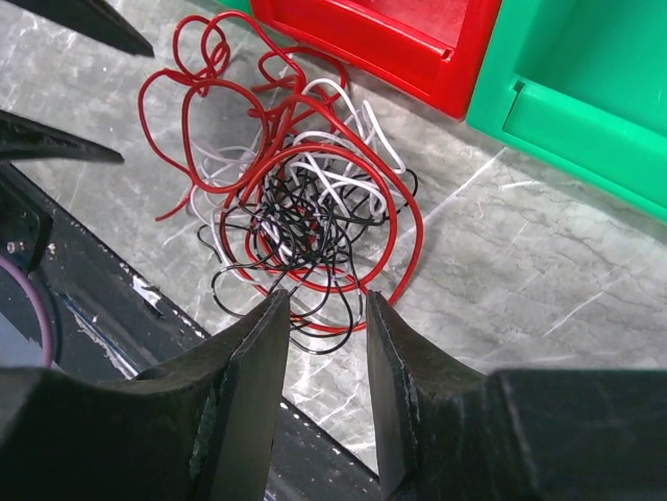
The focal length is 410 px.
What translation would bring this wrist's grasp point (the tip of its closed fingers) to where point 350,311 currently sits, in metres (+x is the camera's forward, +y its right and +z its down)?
(0.079, 0.010, 0.016)

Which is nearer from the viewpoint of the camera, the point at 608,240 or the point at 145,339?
the point at 608,240

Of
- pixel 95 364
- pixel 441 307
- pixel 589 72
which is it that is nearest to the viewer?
pixel 589 72

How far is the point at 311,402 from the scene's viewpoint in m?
0.245

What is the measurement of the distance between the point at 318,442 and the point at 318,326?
2.86 inches

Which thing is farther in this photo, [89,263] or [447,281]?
[89,263]

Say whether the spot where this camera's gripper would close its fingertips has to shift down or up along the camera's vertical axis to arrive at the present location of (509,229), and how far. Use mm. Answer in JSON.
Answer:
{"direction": "up", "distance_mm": 28}

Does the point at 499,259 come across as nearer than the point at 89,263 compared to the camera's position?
Yes

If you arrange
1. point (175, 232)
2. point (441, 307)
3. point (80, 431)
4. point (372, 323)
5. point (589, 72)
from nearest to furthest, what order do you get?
1. point (80, 431)
2. point (372, 323)
3. point (589, 72)
4. point (441, 307)
5. point (175, 232)

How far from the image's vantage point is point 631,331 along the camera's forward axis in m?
0.174

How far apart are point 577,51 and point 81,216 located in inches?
13.72

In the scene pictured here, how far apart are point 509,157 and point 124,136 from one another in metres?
0.263

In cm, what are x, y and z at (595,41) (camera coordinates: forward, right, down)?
(17.0, 10.6, -8.7)

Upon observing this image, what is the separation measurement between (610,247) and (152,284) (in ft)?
0.922

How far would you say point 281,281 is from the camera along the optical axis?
0.810 feet

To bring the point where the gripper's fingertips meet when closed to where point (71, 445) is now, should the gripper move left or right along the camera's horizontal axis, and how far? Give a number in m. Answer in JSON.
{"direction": "left", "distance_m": 0.020}

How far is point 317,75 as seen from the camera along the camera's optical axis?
228 millimetres

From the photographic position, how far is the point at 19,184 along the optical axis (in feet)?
1.161

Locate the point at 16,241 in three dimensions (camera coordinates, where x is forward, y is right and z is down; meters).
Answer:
(0.349, -0.280, -0.006)

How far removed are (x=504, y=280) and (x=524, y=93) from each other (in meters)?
0.087

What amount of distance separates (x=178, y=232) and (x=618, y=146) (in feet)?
0.827

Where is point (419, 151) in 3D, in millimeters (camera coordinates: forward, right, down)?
(207, 39, -49)

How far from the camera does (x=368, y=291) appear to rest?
0.146 m

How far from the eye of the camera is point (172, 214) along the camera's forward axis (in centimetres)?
28.2

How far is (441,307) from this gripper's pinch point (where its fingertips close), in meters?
0.082

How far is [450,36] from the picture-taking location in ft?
0.635

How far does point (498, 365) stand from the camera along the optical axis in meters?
0.198
